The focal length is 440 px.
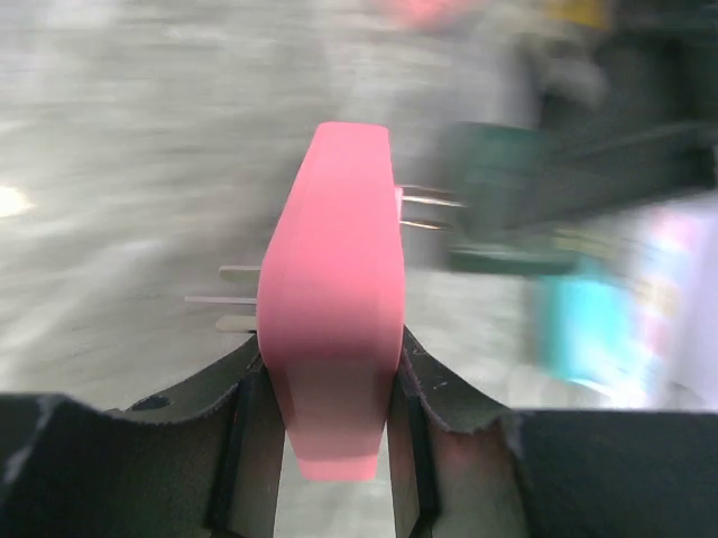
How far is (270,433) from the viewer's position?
0.346 ft

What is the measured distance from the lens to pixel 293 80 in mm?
250

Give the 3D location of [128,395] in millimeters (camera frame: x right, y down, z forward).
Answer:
(-111, 60, 211)

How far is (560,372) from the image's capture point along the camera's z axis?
36.9 cm

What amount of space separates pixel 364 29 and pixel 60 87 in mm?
175

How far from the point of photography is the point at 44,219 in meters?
0.19

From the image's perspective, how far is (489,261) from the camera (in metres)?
0.17

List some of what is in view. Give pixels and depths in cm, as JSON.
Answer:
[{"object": "green block", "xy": [505, 202], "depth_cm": 15.4}]

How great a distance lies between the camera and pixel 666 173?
15.3 cm

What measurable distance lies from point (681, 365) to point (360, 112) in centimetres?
58.3

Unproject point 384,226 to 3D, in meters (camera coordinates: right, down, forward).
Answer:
(0.007, -0.011, 0.112)

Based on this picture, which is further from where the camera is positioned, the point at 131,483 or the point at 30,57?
the point at 30,57

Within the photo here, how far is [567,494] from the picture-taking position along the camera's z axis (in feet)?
0.10

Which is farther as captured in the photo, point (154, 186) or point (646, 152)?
point (154, 186)

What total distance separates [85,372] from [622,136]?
0.24 m

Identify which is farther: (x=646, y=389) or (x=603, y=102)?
(x=646, y=389)

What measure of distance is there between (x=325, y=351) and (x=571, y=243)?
0.12 m

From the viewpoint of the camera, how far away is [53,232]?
190 mm
